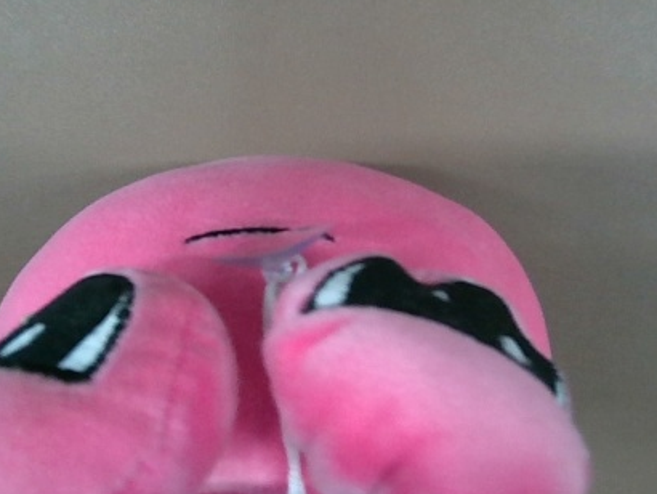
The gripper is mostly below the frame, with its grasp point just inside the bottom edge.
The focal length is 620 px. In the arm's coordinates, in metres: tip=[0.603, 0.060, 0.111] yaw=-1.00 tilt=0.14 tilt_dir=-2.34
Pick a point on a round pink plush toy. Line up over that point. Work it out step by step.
Round pink plush toy: pixel (348, 377)
Going straight down, the gripper lands at: (302, 485)
Offset right in the image ≈ 0.009 m
Offset up in the image ≈ 0.063 m
Image right, in the arm's axes = (cos(yaw), sin(yaw)) = (cos(-1.00), sin(-1.00)) = (0.540, -0.841)
Image up, in the arm's axes = (-sin(yaw), cos(yaw)) = (0.841, 0.540)
Move = offset right × image right + offset up × image up = 0.009 × (0.540, -0.841) + 0.063 × (0.841, 0.540) = (0.058, 0.026) m
Goal = tip + move = (0.603, 0.060) + (0.058, 0.026) = (0.661, 0.086) m
Length of the move = √(0.058² + 0.026²) = 0.064 m
Lined up to begin with (within 0.02 m)? 0.064 ≥ 0.02, so no
